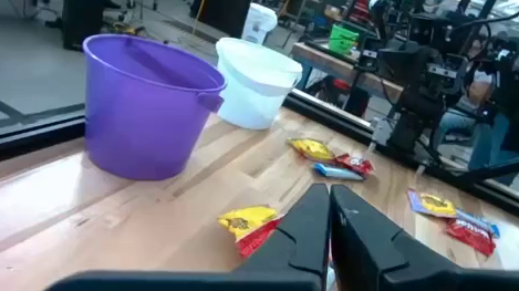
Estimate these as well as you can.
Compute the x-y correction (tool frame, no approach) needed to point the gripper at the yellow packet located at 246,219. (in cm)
left by 6.3, down by 13.8
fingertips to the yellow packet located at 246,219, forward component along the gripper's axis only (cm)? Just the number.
20.8
